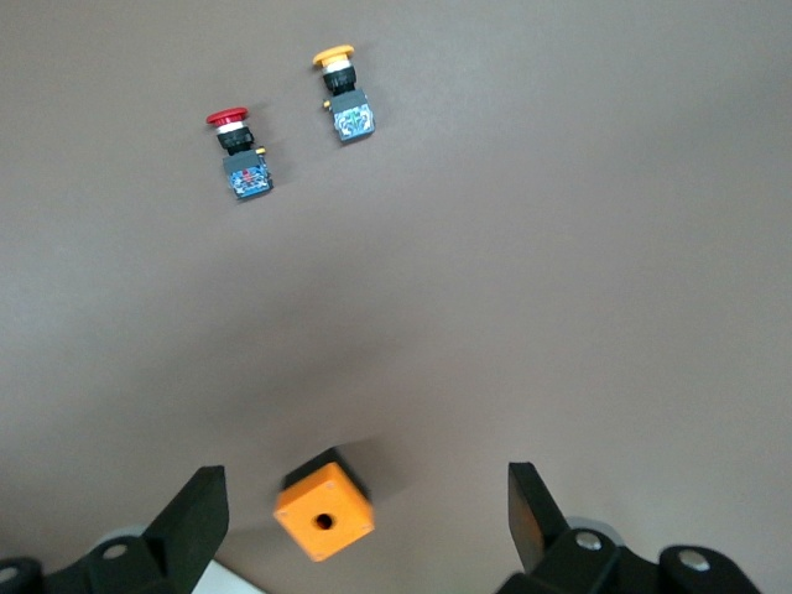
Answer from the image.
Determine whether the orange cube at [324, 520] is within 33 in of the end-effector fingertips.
Yes.

